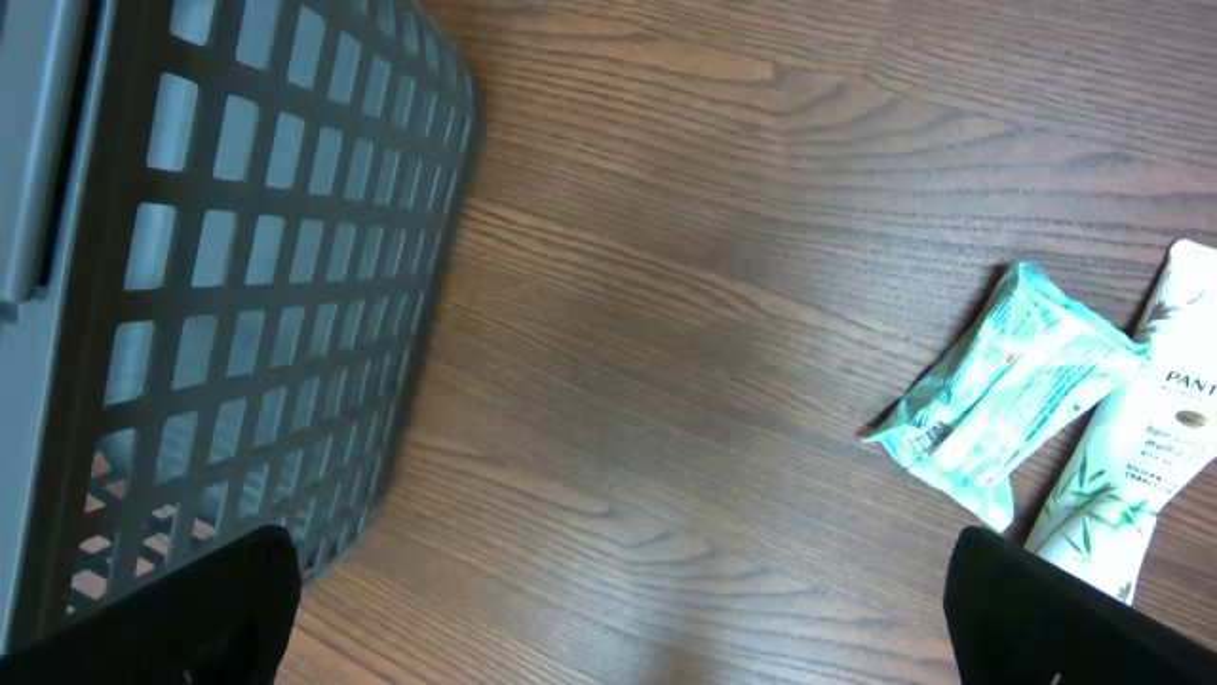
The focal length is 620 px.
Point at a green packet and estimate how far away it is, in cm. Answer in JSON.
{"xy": [1041, 358], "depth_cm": 30.5}
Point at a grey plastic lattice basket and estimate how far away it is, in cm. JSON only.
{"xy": [263, 122], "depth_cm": 20.0}
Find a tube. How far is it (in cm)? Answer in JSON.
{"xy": [1147, 448], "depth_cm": 29.0}
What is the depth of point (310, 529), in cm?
34.2
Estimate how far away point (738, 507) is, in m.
0.38
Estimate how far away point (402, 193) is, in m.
0.32
